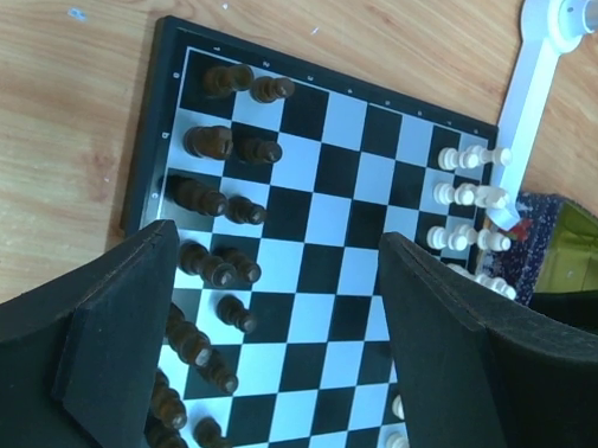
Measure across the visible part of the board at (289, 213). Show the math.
Real span ≈ 22.1 cm
Edges: (220, 422), (337, 73)
Span in the image = √((337 − 220)² + (422 − 73)²) = 368 px
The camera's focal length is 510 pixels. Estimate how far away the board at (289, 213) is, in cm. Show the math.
Distance from the camera = focal length × real span / span in the image = 510 × 22.1 / 368 = 30.6 cm
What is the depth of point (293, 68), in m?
0.303
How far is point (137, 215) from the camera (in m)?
0.262
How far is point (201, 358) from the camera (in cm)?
26.7
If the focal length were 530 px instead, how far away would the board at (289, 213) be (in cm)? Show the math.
Distance from the camera = focal length × real span / span in the image = 530 × 22.1 / 368 = 31.8 cm
